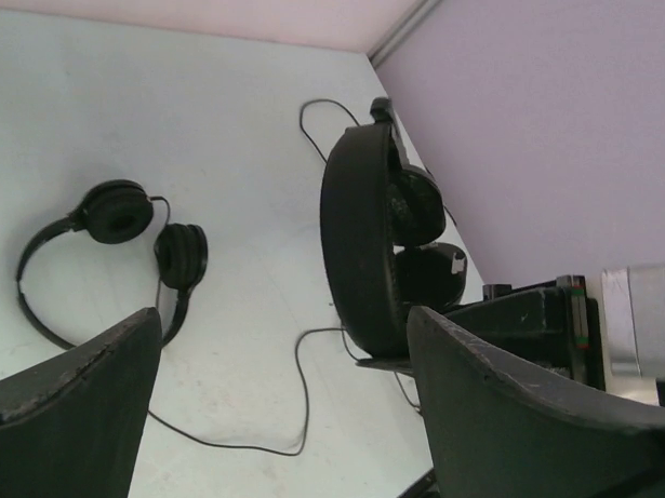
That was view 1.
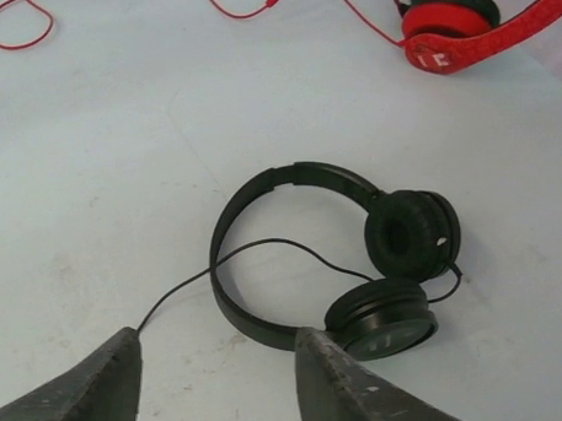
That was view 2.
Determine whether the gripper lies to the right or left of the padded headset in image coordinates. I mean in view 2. left
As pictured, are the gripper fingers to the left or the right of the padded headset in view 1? right
